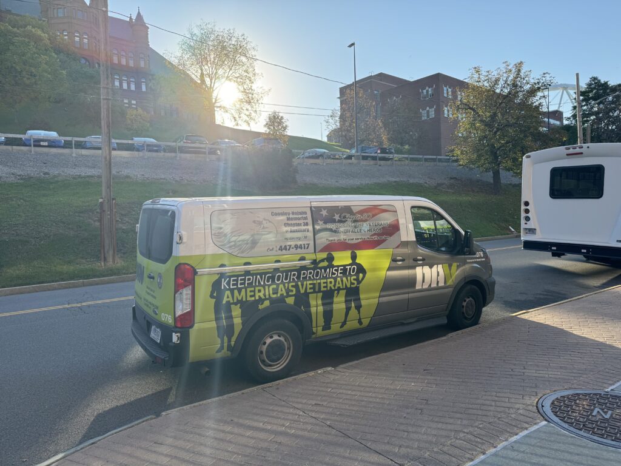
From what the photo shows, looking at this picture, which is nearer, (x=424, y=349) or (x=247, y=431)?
(x=247, y=431)

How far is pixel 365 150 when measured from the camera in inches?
1818

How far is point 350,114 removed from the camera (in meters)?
61.6

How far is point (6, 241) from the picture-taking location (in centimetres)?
1384

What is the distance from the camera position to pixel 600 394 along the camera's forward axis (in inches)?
156

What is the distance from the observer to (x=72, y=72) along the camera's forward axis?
5019 cm

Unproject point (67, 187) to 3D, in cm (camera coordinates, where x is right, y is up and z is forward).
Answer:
(-1187, 223, 2105)

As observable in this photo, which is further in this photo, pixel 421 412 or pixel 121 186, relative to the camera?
pixel 121 186

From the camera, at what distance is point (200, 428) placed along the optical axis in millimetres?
3561

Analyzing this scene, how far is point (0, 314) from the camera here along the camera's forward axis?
836 cm

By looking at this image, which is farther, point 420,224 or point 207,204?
point 420,224

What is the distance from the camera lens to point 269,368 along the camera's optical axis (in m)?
4.82

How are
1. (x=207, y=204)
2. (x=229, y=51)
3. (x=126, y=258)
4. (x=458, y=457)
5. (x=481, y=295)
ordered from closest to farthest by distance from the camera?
(x=458, y=457), (x=207, y=204), (x=481, y=295), (x=126, y=258), (x=229, y=51)

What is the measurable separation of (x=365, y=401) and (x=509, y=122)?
1310 inches

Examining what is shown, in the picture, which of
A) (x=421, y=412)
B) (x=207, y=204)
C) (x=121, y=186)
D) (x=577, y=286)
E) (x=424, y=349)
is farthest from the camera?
(x=121, y=186)

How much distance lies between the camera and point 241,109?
4734cm

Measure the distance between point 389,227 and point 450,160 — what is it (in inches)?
1597

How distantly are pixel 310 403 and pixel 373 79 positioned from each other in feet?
257

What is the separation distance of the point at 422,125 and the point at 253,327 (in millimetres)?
60315

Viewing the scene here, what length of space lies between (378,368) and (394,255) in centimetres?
153

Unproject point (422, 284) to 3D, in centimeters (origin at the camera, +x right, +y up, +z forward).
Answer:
(157, -73, 606)

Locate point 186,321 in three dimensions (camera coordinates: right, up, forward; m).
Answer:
(-1.23, -0.88, 4.27)

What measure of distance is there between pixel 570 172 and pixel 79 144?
94.1 feet
